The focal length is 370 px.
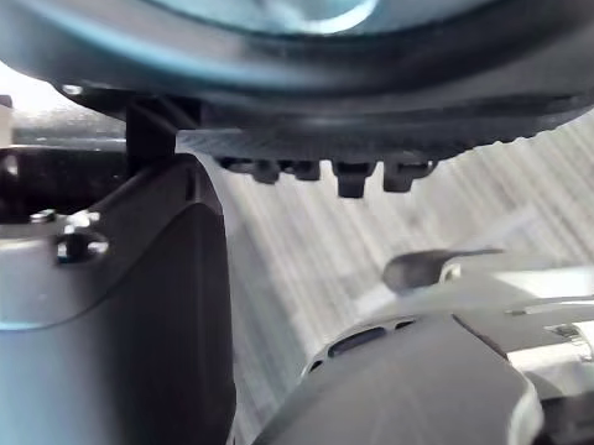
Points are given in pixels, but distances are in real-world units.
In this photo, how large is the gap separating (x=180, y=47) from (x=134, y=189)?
0.02 metres

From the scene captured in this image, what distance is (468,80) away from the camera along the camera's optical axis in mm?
55

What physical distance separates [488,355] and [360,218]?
20.64 inches

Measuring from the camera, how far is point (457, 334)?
9.0 cm

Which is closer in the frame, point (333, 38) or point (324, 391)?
point (333, 38)

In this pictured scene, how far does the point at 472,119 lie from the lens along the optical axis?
0.06m

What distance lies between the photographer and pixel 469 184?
0.55m

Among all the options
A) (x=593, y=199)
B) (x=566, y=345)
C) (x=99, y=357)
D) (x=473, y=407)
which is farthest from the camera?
(x=593, y=199)

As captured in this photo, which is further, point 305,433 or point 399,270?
point 399,270

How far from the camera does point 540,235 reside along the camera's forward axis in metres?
0.52

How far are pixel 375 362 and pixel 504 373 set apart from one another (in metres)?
0.03

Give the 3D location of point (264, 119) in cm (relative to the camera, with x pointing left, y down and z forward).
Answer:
(0.5, -1.7, 6.2)

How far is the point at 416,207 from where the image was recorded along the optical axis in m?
0.57

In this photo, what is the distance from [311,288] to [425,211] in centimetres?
21.9

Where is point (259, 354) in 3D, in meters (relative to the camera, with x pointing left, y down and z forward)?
(0.064, 0.224, 0.651)

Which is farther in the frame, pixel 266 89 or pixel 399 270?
pixel 399 270

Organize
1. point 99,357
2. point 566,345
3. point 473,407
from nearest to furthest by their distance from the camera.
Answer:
point 99,357, point 473,407, point 566,345

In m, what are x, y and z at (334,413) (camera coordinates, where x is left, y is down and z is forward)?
(-0.007, 0.037, 0.075)

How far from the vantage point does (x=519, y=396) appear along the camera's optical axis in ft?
0.23

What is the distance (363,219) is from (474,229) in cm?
16.1

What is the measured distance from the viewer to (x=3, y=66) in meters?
0.06

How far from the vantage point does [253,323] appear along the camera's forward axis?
65.7 cm

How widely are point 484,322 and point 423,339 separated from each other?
0.03m
